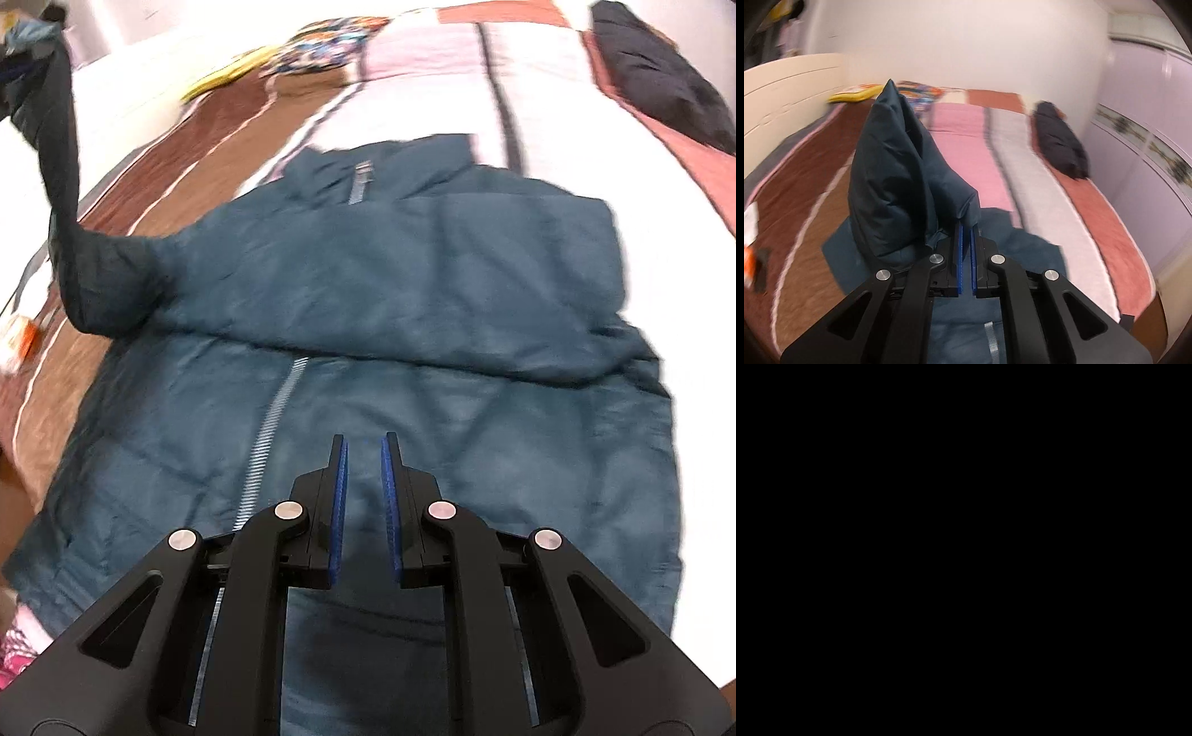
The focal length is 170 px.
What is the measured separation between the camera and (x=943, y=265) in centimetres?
6.9

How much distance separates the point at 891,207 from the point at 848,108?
1.17 m

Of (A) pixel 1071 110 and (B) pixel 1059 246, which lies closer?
(B) pixel 1059 246

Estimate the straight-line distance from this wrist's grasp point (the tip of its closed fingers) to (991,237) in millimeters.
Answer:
333

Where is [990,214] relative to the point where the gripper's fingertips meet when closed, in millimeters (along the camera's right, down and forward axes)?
(74, 55, 363)

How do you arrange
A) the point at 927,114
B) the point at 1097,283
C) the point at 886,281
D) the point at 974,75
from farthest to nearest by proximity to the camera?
1. the point at 974,75
2. the point at 927,114
3. the point at 1097,283
4. the point at 886,281

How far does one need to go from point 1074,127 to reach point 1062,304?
192.9 centimetres

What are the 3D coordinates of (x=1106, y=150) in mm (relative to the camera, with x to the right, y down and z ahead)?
(1314, -296, 1191)

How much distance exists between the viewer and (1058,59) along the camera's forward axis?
1.06m

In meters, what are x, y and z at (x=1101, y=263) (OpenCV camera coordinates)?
(0.486, 0.286, 0.424)

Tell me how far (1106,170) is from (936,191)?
169.9 centimetres

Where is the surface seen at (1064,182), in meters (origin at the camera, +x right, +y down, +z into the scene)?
(0.528, -0.006, 0.813)

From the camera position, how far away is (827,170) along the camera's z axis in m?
0.53

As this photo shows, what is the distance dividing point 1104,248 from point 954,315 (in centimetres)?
60.6

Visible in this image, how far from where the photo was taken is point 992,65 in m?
1.13

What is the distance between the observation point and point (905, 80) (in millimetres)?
1136

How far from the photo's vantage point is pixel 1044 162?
0.95m

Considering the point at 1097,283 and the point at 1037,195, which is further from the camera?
the point at 1037,195

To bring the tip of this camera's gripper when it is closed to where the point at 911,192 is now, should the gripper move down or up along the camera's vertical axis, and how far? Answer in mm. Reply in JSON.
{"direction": "up", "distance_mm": 29}

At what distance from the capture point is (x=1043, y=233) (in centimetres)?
50.9

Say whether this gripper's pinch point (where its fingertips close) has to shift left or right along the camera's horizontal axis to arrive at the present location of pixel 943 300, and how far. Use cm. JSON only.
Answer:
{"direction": "left", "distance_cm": 4.2}

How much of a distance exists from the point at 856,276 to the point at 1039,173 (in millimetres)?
859

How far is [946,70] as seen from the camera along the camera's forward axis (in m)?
1.14

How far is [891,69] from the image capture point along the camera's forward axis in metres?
1.06

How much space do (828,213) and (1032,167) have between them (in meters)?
0.93

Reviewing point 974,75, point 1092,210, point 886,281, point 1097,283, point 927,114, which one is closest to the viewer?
point 886,281
